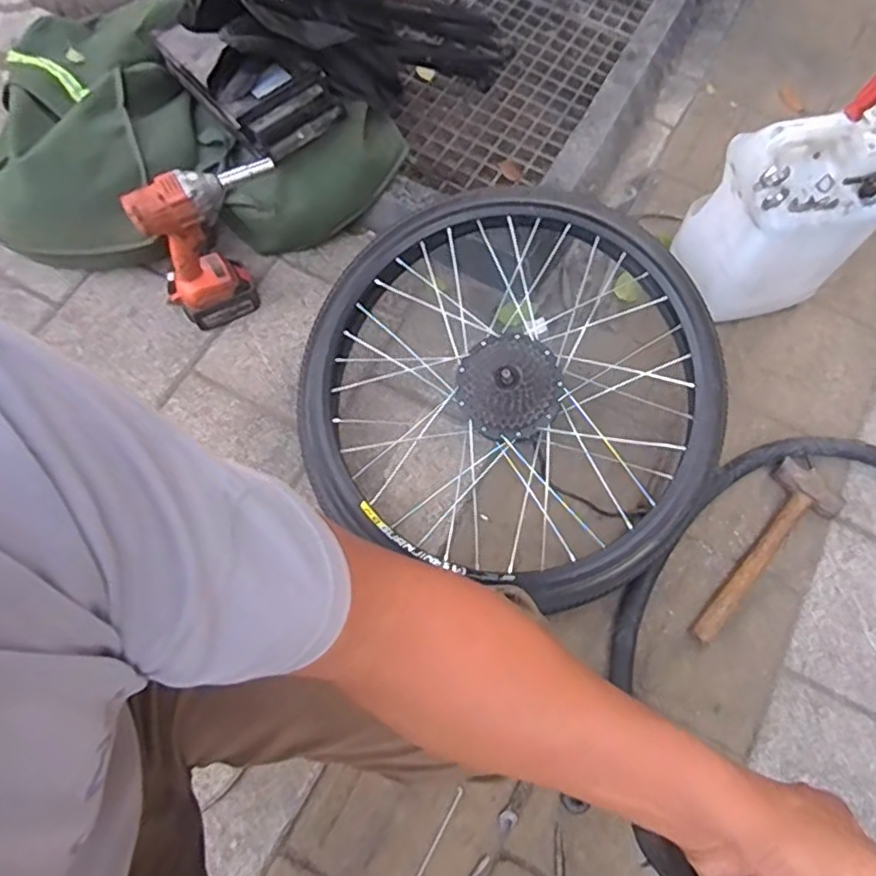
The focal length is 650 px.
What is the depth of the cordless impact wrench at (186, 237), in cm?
99.4
